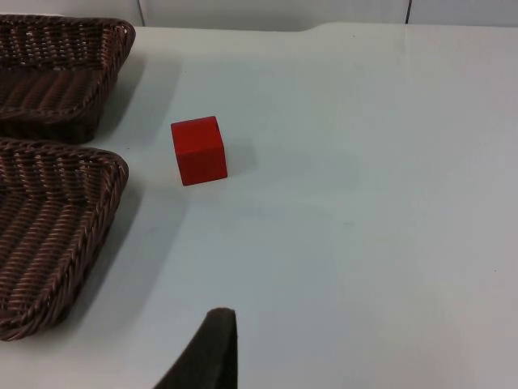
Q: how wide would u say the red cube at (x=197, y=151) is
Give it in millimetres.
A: 49
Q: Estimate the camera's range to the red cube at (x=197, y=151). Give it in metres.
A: 0.496
